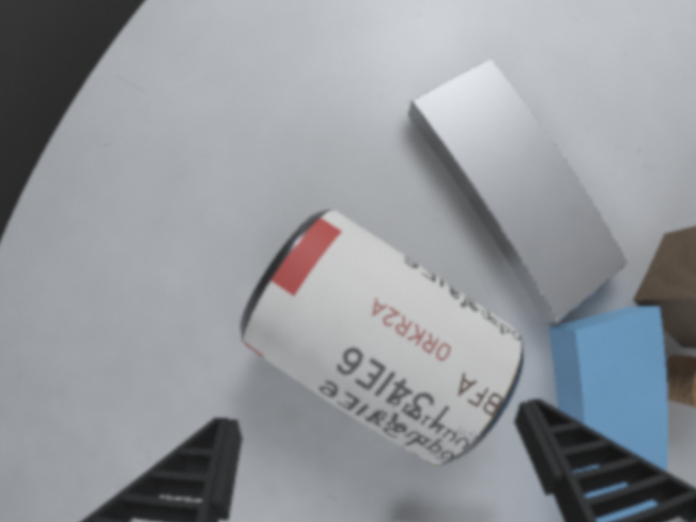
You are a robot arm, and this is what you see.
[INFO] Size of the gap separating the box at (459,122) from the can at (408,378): 30 mm
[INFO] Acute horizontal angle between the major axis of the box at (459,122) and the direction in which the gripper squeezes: 60°
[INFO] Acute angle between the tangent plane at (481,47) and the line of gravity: 90°
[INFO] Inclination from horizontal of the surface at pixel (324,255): 26°
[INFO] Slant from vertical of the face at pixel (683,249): 0°
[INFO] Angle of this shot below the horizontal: 84°
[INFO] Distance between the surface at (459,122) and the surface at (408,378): 140 mm
